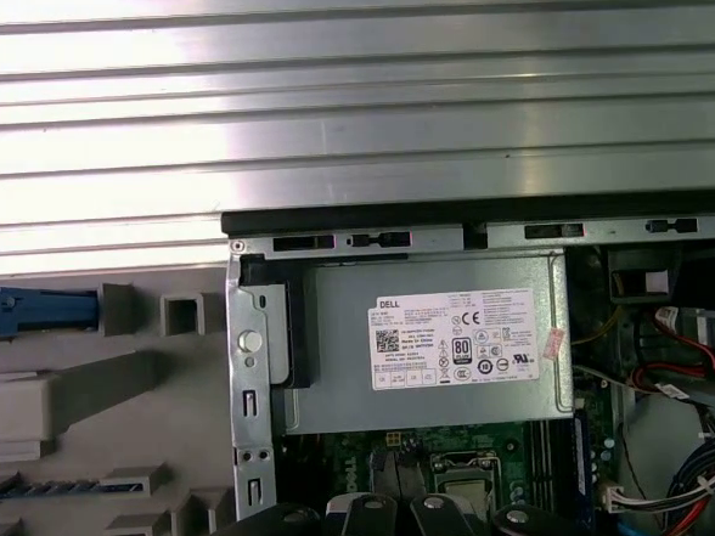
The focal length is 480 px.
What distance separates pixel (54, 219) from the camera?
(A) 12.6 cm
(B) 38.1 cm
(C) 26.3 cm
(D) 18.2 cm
(B)
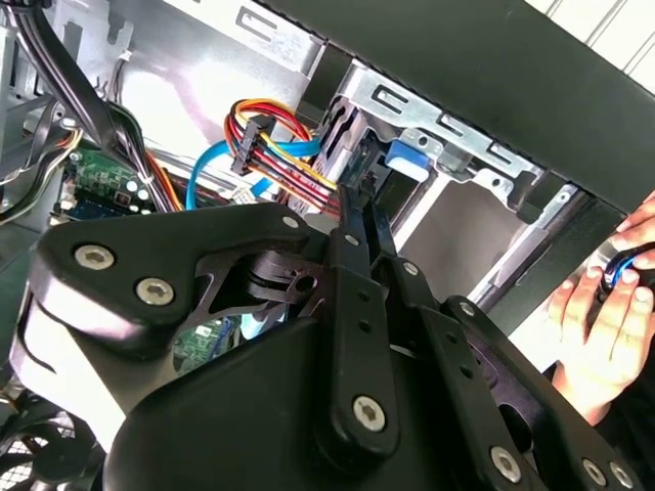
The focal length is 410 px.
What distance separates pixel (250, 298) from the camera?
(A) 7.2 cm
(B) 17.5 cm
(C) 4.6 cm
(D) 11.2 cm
(D)
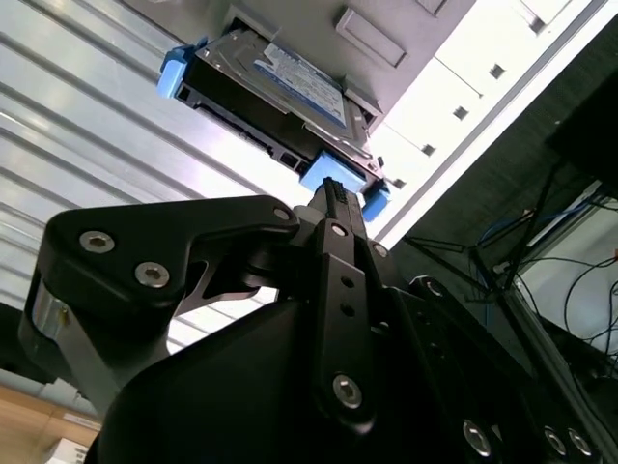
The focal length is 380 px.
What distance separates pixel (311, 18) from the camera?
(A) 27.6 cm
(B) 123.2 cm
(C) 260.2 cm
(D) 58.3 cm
(A)
